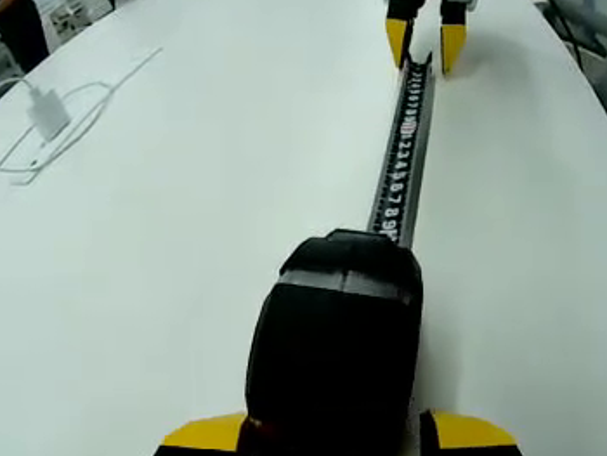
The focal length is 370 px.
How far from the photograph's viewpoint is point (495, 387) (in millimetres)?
138

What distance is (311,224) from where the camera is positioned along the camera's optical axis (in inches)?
8.52

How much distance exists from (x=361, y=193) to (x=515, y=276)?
10.5 cm

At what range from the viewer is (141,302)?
0.203m

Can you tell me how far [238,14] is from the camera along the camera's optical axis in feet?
1.755

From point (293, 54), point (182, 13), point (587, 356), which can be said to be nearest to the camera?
point (587, 356)

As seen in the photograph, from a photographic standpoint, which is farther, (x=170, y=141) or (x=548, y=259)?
(x=170, y=141)

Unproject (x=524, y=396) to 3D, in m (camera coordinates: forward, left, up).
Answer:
(0.131, -0.098, -0.076)

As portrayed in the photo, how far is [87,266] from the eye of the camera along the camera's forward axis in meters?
0.232

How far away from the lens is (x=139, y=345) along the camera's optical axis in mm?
185

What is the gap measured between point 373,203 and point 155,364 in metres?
0.152

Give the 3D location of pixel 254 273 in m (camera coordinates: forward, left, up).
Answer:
(0.202, 0.028, -0.025)

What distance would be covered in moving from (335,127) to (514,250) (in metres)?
0.159

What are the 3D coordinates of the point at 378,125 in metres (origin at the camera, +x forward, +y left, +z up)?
(0.267, -0.056, 0.078)

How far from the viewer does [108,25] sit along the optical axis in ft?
2.635

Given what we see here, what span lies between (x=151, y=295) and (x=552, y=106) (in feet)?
1.141

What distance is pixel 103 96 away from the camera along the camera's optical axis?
42.5cm

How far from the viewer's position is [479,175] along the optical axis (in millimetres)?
219

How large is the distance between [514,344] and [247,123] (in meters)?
0.254

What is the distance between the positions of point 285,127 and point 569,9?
5.182 ft

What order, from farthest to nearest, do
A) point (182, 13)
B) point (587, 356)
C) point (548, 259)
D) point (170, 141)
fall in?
point (182, 13), point (170, 141), point (548, 259), point (587, 356)

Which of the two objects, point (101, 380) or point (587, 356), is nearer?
point (587, 356)

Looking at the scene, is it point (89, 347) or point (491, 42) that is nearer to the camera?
point (89, 347)
